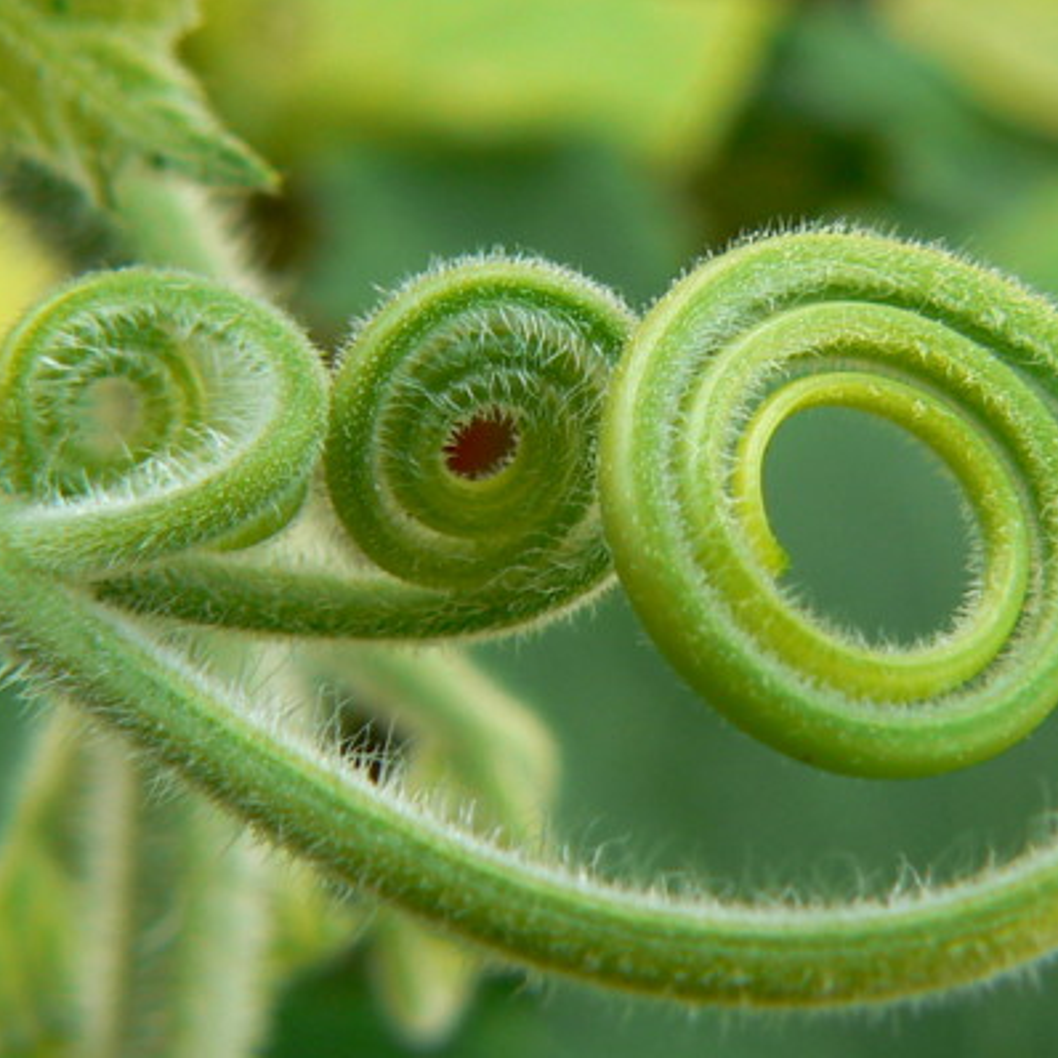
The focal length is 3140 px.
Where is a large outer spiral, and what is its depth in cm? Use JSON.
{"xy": [902, 378], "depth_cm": 10.4}
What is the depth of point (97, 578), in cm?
10.4
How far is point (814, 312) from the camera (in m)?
0.10
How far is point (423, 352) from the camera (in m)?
0.10
